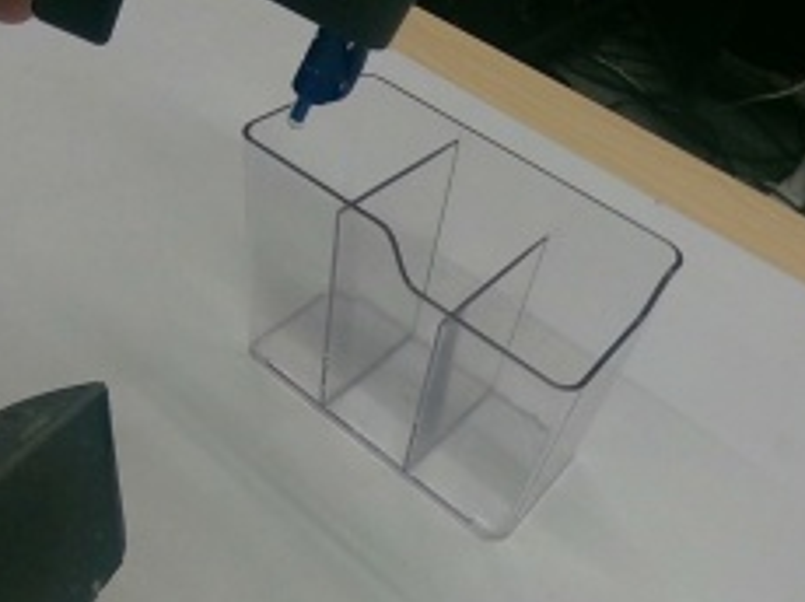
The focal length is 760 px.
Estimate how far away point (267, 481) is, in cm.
26.9
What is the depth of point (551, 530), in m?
0.27
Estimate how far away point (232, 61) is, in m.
0.45
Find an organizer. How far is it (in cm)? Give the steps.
Location: (484, 239)
Endpoints: (337, 419), (493, 145)
Size in the image = sqrt((493 - 337)^2 + (419 - 145)^2) = 315 px
Physical size ≈ 11.1 cm
Distance = focal length * physical size / size in the image = 760 * 11.1 / 315 = 26.8 cm
